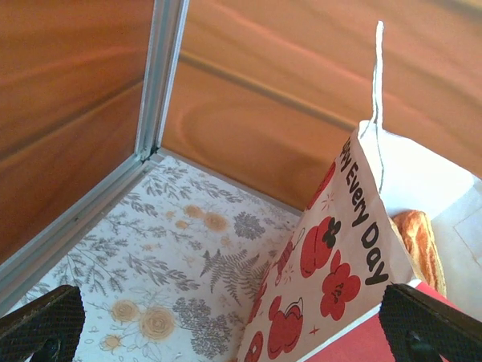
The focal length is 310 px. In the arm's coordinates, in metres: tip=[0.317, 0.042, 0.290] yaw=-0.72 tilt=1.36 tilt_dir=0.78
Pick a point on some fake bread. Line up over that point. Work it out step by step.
Fake bread: at (413, 225)
Going straight down, the gripper lands: below the picture
Gap right in the picture ≈ 0.223 m
Gap up in the picture ≈ 0.173 m
Picture right, in the arm's axes = (cos(yaw), sin(yaw)) = (cos(-0.72), sin(-0.72)) = (0.752, -0.659)
Picture up, in the arm's axes = (-sin(yaw), cos(yaw)) = (0.659, 0.752)
Move = gap right · picture right + gap up · picture up = 0.223 · (0.752, -0.659) + 0.173 · (0.659, 0.752) = (0.282, -0.017) m
Goal = tip + move = (0.317, 0.042) + (0.282, -0.017) = (0.599, 0.025) m
Length of the move = √(0.282² + (-0.017)²) = 0.283 m
Lined up to begin with (within 0.02 m)? 0.283 ≥ 0.02, so no
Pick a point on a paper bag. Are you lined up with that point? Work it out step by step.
Paper bag: at (331, 274)
Going straight down, the gripper lands: below the picture
Gap right in the picture ≈ 0.101 m
Gap up in the picture ≈ 0.083 m
Picture right, in the arm's axes = (cos(yaw), sin(yaw)) = (cos(-0.72), sin(-0.72)) = (0.752, -0.659)
Picture up, in the arm's axes = (-sin(yaw), cos(yaw)) = (0.659, 0.752)
Move = gap right · picture right + gap up · picture up = 0.101 · (0.752, -0.659) + 0.083 · (0.659, 0.752) = (0.131, -0.004) m
Goal = tip + move = (0.317, 0.042) + (0.131, -0.004) = (0.448, 0.038) m
Length of the move = √(0.131² + (-0.004)²) = 0.131 m
Lined up (within 0.02 m)? 0.131 ≥ 0.02, so no
